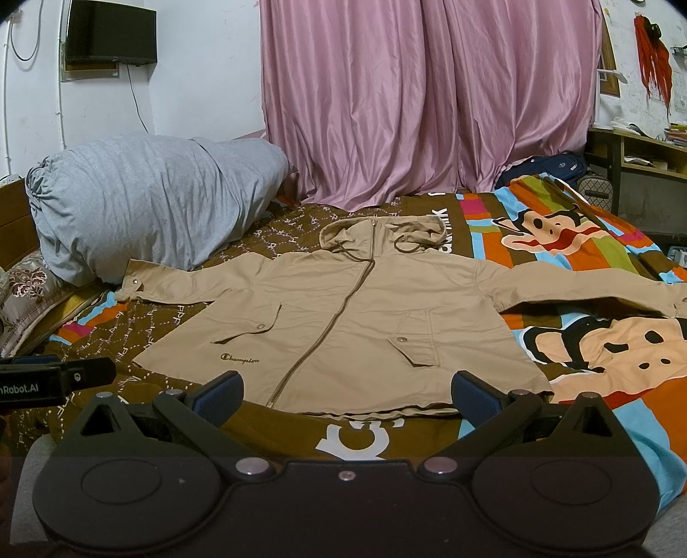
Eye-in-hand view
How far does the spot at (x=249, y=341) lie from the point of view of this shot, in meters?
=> About 0.504 meters.
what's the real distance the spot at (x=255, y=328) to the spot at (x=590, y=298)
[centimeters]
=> About 55.5 centimeters.
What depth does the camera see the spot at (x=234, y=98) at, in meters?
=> About 1.432 meters.
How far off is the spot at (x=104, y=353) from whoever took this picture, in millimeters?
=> About 518 millimeters.
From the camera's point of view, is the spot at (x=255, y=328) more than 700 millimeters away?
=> No.
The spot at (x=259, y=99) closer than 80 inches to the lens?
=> Yes.
